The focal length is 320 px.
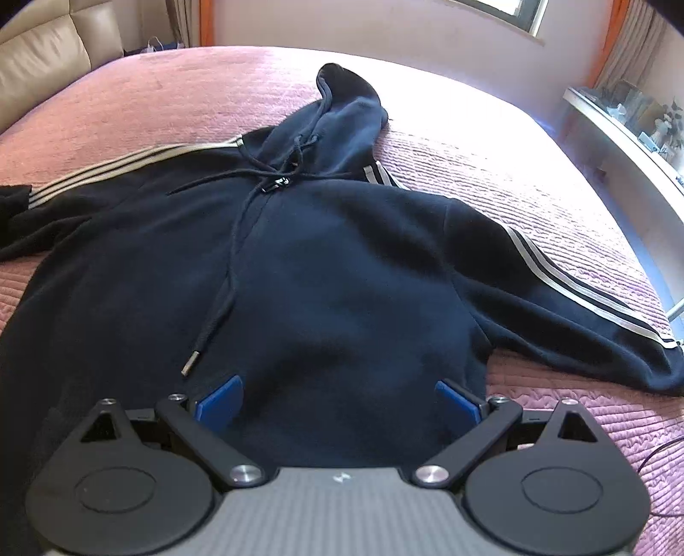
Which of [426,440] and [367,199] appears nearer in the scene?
[426,440]

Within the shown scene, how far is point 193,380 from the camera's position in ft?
0.716

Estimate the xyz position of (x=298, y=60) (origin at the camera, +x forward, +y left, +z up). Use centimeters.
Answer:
(85.1, 15.7, 82.7)

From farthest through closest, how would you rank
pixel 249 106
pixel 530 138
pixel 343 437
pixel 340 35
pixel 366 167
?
1. pixel 340 35
2. pixel 530 138
3. pixel 249 106
4. pixel 366 167
5. pixel 343 437

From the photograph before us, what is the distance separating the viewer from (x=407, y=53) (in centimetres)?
147.7

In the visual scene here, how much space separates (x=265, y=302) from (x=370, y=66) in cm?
107.0

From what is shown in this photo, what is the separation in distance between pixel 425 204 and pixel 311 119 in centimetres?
26.6

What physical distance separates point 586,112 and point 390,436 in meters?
2.053

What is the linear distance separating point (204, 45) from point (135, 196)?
183.2 centimetres

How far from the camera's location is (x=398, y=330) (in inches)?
10.46

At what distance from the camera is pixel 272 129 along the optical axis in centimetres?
43.3

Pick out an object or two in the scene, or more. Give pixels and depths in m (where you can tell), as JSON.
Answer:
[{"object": "dark navy hoodie", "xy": [334, 265], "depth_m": 0.299}, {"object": "window", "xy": [508, 10]}]

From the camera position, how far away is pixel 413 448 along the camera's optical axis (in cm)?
21.2

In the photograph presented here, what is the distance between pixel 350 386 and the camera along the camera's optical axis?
0.235m

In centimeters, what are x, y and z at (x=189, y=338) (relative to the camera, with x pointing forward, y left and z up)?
(23.7, 12.6, -2.8)

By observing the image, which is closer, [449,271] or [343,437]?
[343,437]

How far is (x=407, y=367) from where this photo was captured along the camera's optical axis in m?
0.247

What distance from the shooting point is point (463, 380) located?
0.242m
